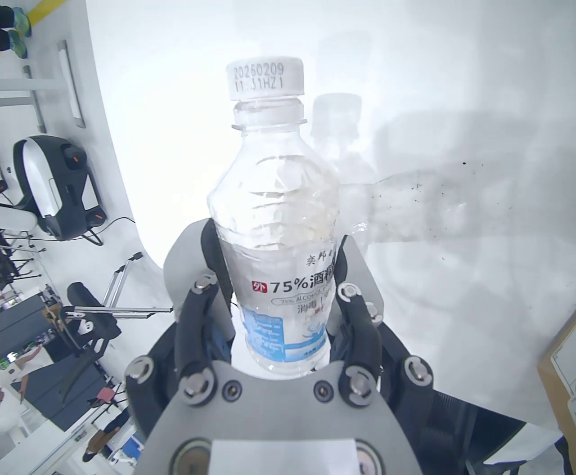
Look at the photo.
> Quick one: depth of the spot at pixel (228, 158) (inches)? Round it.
About 7 inches
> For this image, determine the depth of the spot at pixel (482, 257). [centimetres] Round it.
About 13 centimetres
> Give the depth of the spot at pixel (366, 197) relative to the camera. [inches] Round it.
About 6 inches
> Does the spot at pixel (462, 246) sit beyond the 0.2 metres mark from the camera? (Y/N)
N
